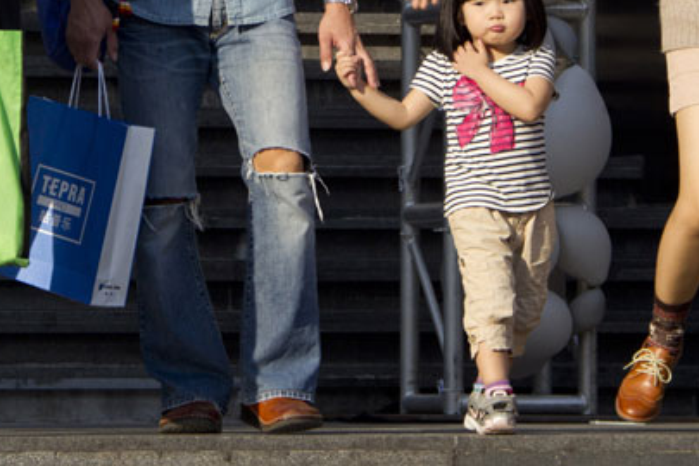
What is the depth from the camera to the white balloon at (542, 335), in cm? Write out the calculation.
Opposite edges: (561, 297), (517, 380)
Real size parallel to the image plane: about 26.6 cm
Size in pixels = sqrt((561 - 517)^2 + (380 - 297)^2) = 94 px
Focal length: about 4770 px
Depth = focal length * real size / size in pixels = 4770 * 26.6 / 94 = 1349.8 cm
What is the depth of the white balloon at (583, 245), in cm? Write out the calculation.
Opposite edges: (583, 206), (585, 285)
Real size parallel to the image plane: about 22.8 cm
Size in pixels = sqrt((585 - 583)^2 + (285 - 206)^2) = 79 px
Depth = focal length * real size / size in pixels = 4770 * 22.8 / 79 = 1376.7 cm
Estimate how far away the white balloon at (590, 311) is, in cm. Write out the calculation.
Opposite edges: (588, 289), (588, 331)
Real size parallel to the image plane: about 12.4 cm
Size in pixels = 331 - 289 = 42 px
Depth = focal length * real size / size in pixels = 4770 * 12.4 / 42 = 1408.3 cm
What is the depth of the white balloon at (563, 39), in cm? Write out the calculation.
Opposite edges: (558, 16), (571, 63)
Real size parallel to the image plane: about 14.3 cm
Size in pixels = sqrt((571 - 558)^2 + (63 - 16)^2) = 49 px
Depth = focal length * real size / size in pixels = 4770 * 14.3 / 49 = 1392.1 cm
